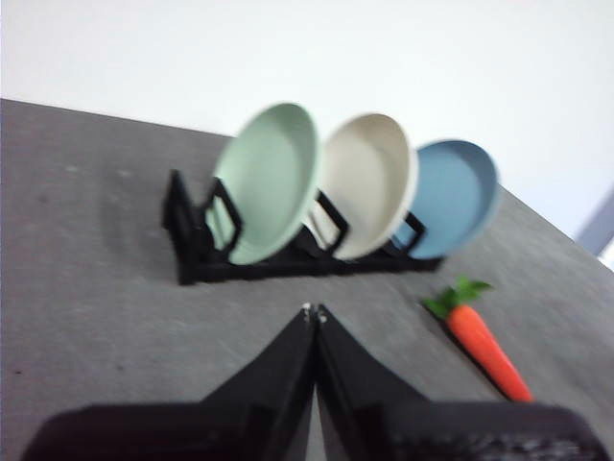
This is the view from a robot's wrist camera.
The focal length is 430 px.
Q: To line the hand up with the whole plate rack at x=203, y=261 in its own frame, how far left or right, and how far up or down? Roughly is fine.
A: Left 12 cm, then down 13 cm.
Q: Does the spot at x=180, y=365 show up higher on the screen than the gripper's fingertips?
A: No.
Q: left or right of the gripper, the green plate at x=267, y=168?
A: Left.
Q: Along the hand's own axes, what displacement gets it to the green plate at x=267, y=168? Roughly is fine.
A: Left 6 cm, then down 5 cm, then forward 43 cm.
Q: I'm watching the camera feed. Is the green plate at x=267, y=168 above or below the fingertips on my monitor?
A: Above.
